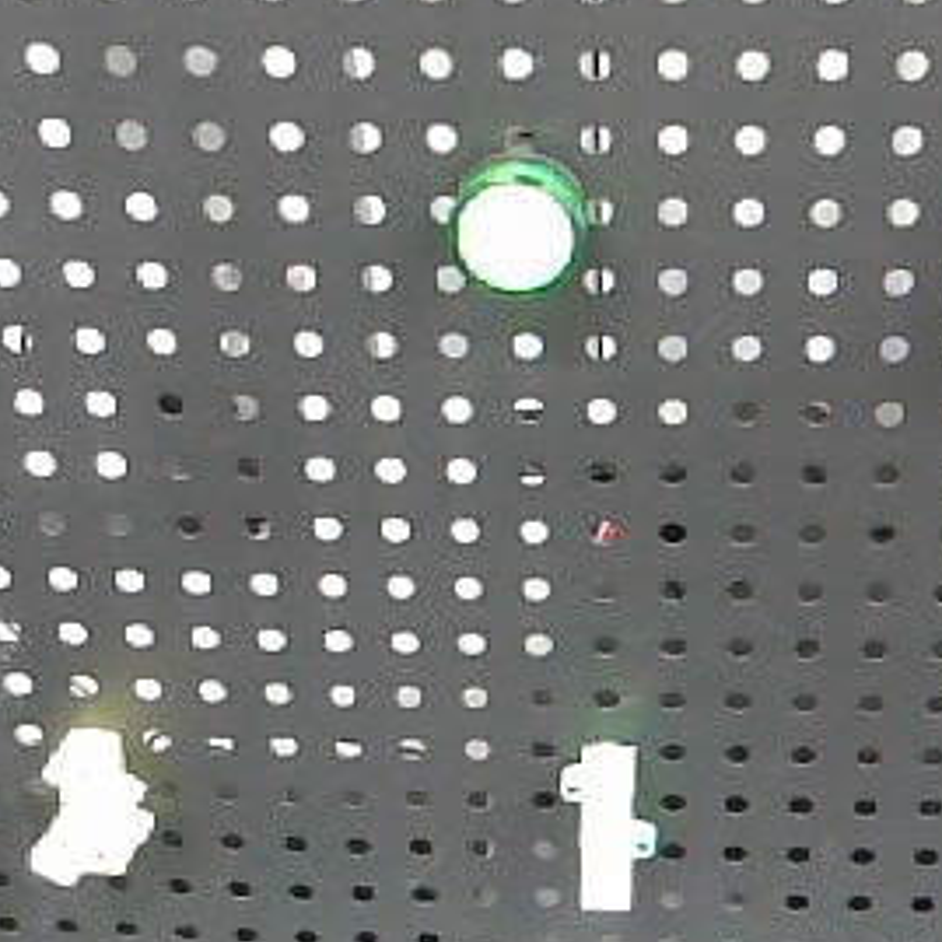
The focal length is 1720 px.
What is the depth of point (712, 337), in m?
0.37
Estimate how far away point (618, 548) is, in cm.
39.4
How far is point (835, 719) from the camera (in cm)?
41.3
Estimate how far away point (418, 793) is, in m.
0.43
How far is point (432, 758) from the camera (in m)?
0.42
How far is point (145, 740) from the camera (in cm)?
42.6
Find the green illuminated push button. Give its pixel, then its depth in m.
(520, 225), 0.345 m
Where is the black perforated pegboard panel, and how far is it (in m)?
(439, 369), 0.375 m
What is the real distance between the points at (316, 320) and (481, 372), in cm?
3.7
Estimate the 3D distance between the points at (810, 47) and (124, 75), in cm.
13.8
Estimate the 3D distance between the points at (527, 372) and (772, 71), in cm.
8.5
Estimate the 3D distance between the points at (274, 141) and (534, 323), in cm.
6.6
